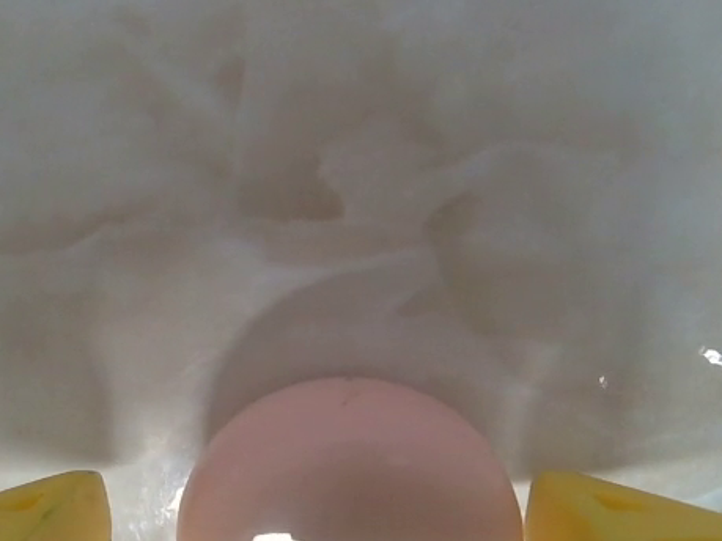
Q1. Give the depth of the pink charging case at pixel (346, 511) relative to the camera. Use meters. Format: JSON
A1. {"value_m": 0.085}

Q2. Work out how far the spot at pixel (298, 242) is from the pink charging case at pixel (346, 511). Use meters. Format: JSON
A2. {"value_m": 0.038}

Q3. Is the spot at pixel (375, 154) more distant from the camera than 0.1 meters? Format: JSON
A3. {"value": false}

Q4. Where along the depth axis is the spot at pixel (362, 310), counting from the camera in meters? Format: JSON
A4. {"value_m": 0.091}

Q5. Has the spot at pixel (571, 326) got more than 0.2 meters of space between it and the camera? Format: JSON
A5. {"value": false}

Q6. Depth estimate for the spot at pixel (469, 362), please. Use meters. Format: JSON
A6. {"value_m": 0.095}

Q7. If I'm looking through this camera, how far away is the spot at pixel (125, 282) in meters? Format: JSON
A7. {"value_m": 0.088}

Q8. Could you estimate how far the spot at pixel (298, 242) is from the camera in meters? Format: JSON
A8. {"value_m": 0.088}

